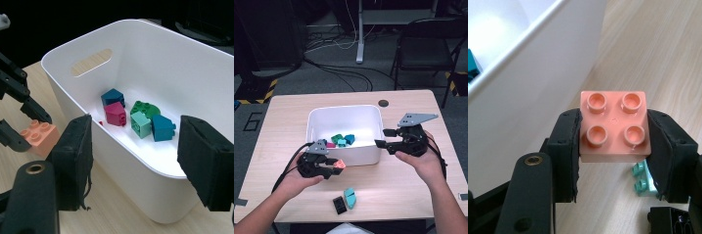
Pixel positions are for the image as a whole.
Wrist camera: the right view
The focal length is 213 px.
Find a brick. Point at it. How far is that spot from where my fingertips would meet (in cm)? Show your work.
Where the fingertips would meet: at (613, 131), depth ≈ 11.4 cm
Brick: at (613, 127), depth ≈ 8.8 cm
Ahead = object depth − fingertip depth = 8.8 − 11.4 = -2.6 cm
Right of the fingertips ≈ -0.2 cm
Down from the fingertips ≈ -0.3 cm
Distance = √(ahead² + right² + down²) = √((-2.6)² + (-0.2)² + (-0.3)²) = 2.6 cm
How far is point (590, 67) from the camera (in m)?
0.246
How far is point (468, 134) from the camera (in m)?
0.086
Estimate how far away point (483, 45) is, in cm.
26.5
